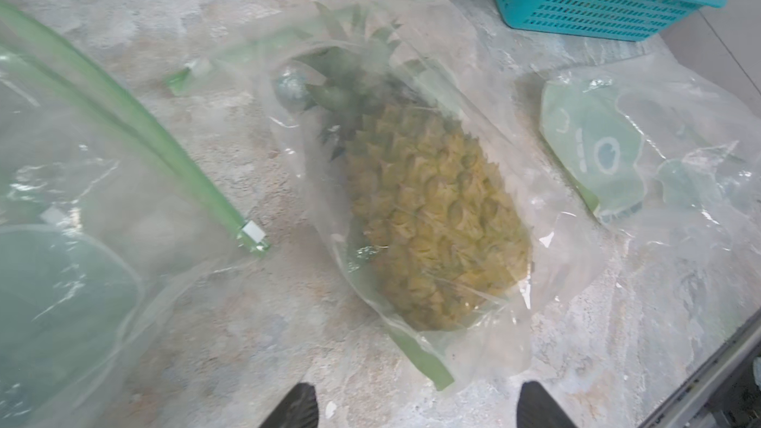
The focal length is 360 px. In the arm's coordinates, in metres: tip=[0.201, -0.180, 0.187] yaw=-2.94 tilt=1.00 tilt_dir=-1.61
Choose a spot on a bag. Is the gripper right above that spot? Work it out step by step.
Bag: pixel (458, 242)
Going straight down, the gripper lands at: (325, 392)
Error right in the picture ≈ 0.052 m
Error up in the picture ≈ 0.070 m
Picture right, in the arm's axes = (cos(yaw), sin(yaw)) = (cos(-2.94), sin(-2.94)) = (-0.980, -0.200)
Picture up, in the arm's axes = (-sin(yaw), cos(yaw)) = (0.200, -0.980)
Move = error right × picture right + error up × picture up = 0.052 × (-0.980, -0.200) + 0.070 × (0.200, -0.980) = (-0.037, -0.079) m
Target = tip + move = (0.201, -0.180) + (-0.037, -0.079) = (0.164, -0.259) m
Distance to move = √((-0.037)² + (-0.079)²) = 0.087 m
Lined up (within 0.02 m)? 0.087 ≥ 0.02, so no
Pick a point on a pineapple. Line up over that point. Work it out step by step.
Pineapple: pixel (432, 206)
Going straight down, the gripper lands at: (325, 392)
Error right in the picture ≈ 0.037 m
Error up in the picture ≈ 0.089 m
Picture right, in the arm's axes = (cos(yaw), sin(yaw)) = (cos(-2.94), sin(-2.94)) = (-0.980, -0.200)
Picture up, in the arm's axes = (-sin(yaw), cos(yaw)) = (0.200, -0.980)
Move = error right × picture right + error up × picture up = 0.037 × (-0.980, -0.200) + 0.089 × (0.200, -0.980) = (-0.018, -0.095) m
Target = tip + move = (0.201, -0.180) + (-0.018, -0.095) = (0.183, -0.275) m
Distance to move = √((-0.018)² + (-0.095)²) = 0.097 m
Lined up to begin with (within 0.02 m)? 0.097 ≥ 0.02, so no
